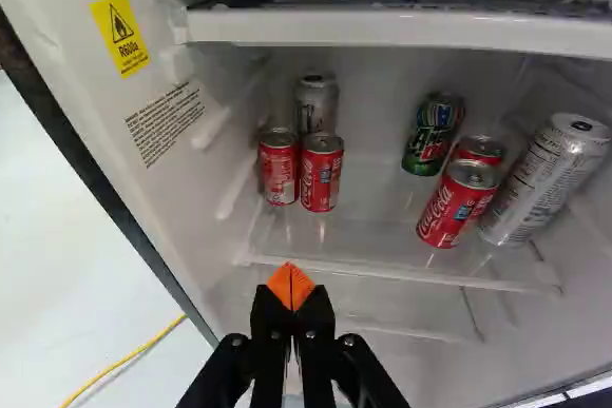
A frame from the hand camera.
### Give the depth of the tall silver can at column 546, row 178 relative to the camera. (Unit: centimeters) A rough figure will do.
Its depth is about 26cm.

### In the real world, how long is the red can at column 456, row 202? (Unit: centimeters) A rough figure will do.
It's 11cm long.

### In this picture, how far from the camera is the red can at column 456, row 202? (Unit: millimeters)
Depth: 278mm.

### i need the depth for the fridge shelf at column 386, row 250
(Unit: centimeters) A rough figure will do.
Close to 53cm.

